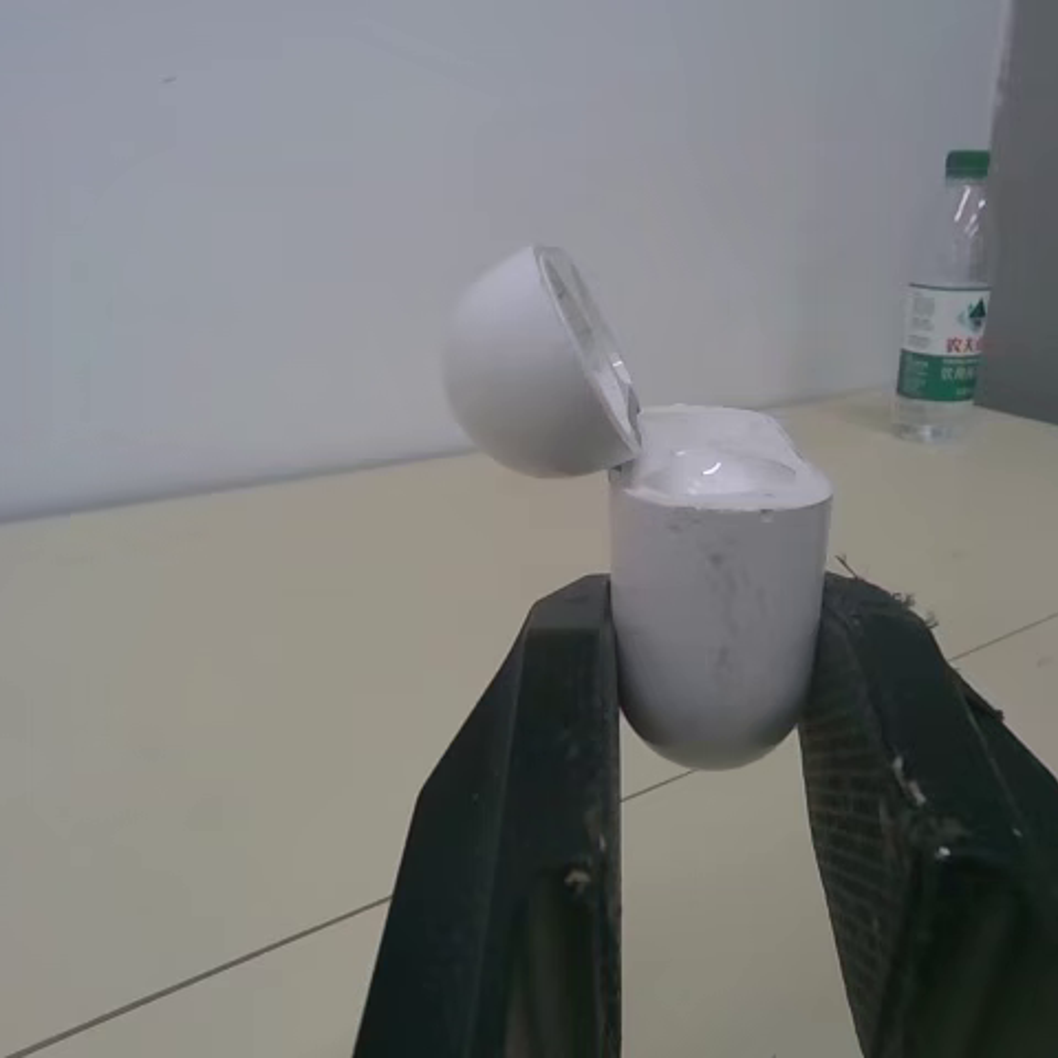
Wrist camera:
Input: What's the distance from my viewpoint to the lid at pixel (538, 386) in cm? A rough figure will do. Don't use digits.
Output: seven centimetres
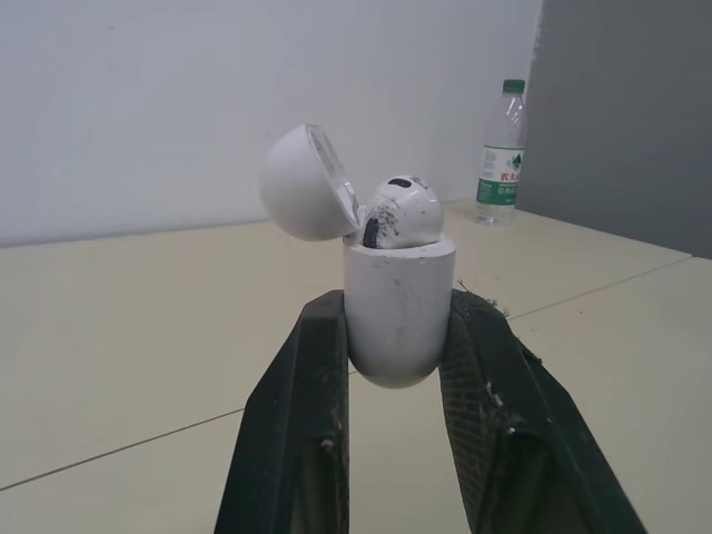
Input: What's the distance from my viewpoint to the lid at pixel (307, 195) in cm? A rough figure will do. Don't use digits.
Output: seven centimetres
